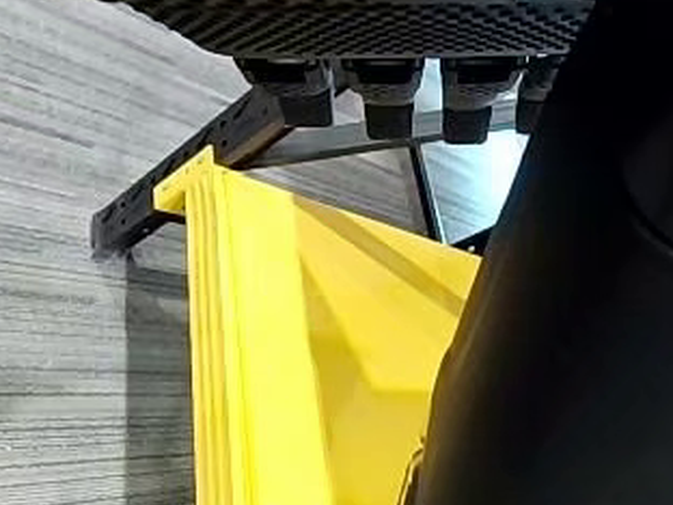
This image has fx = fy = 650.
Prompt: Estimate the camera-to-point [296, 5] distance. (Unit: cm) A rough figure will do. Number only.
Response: 7

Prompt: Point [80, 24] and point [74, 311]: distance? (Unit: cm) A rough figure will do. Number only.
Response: 36

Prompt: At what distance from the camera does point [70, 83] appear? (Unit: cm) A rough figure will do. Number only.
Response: 78

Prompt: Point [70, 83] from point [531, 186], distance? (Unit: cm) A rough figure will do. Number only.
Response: 80

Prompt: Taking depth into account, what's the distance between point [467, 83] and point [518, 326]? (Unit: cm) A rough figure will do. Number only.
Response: 8

